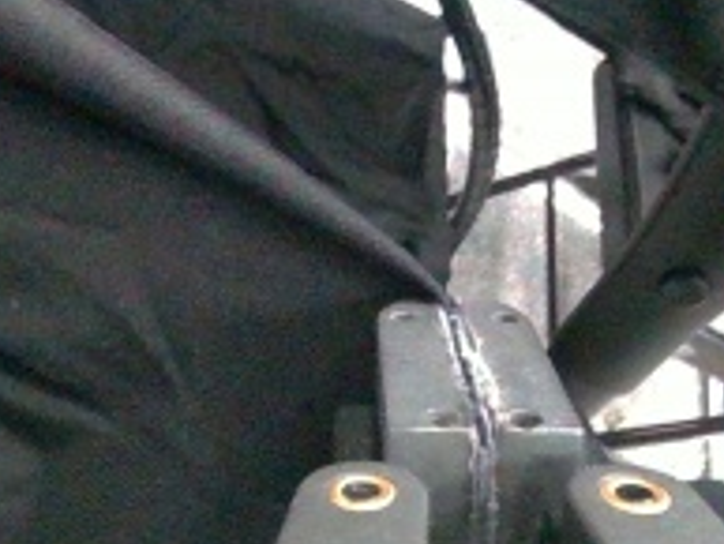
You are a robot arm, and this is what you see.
true distance the point at (354,485) to the point at (605,384) (centimeters):
45.8
depth to the point at (605,384) (centimeters):
50.5
the point at (482,268) depth (centimeters):
108.5
spatial distance the point at (429,253) to the point at (482,268) (centimeters):
85.8
the point at (118,298)-the point at (354,485) closer to camera:
point at (354,485)
